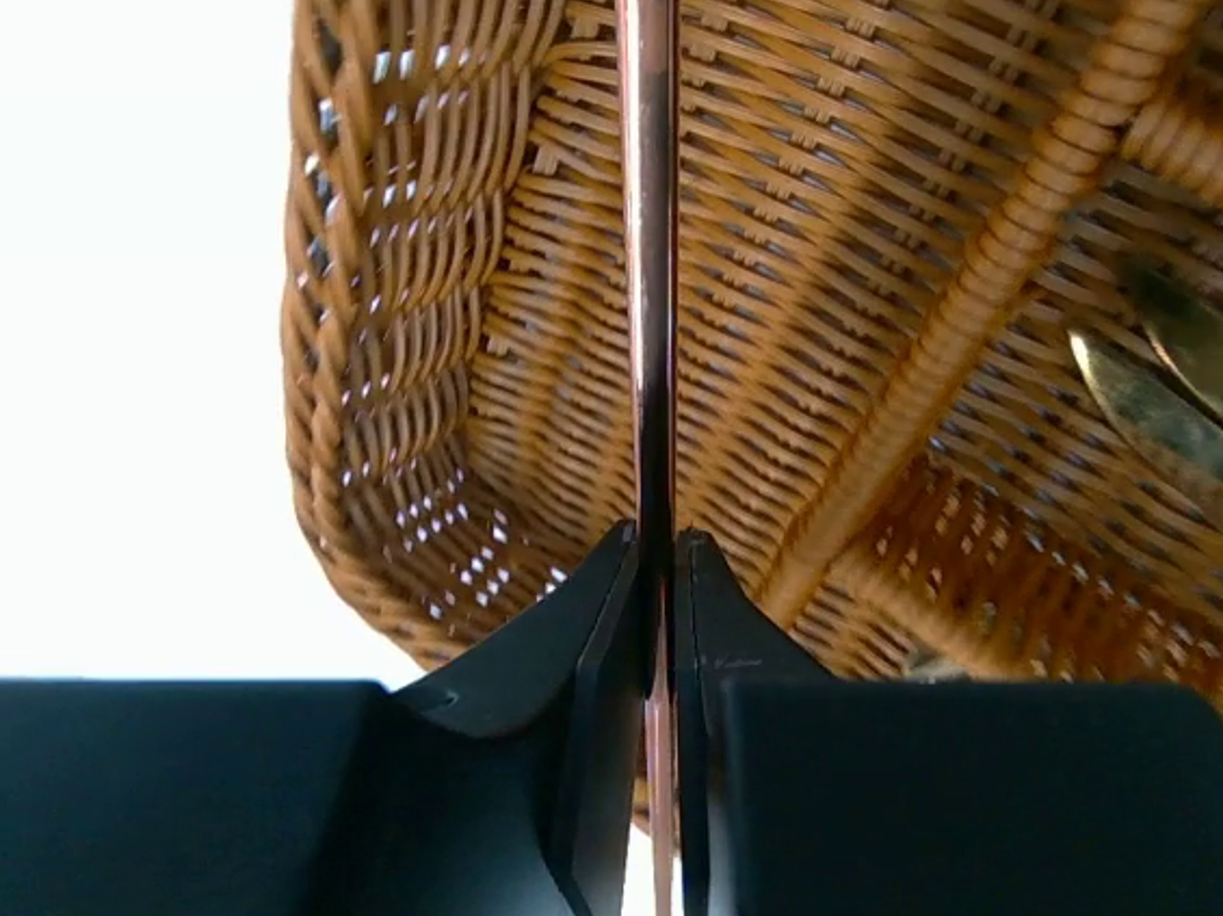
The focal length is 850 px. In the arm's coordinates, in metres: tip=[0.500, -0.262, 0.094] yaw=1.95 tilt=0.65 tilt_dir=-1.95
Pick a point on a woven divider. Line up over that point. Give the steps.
Woven divider: pixel (944, 118)
Where the gripper would land: (802, 415)
Gap right in the image ≈ 0.024 m
Gap up in the image ≈ 0.067 m
Image right, in the arm's axes = (cos(yaw), sin(yaw)) = (cos(1.95), sin(1.95)) = (-0.370, 0.929)
Image up, in the arm's axes = (-sin(yaw), cos(yaw)) = (-0.929, -0.370)
Move = gap right · image right + gap up · image up = 0.024 · (-0.370, 0.929) + 0.067 · (-0.929, -0.370) = (-0.071, -0.002) m
Target = tip + move = (0.500, -0.262) + (-0.071, -0.002) = (0.429, -0.264) m
Distance to move = √((-0.071)² + (-0.002)²) = 0.071 m
Lined up before moving (within 0.02 m)? 0.071 ≥ 0.02, so no
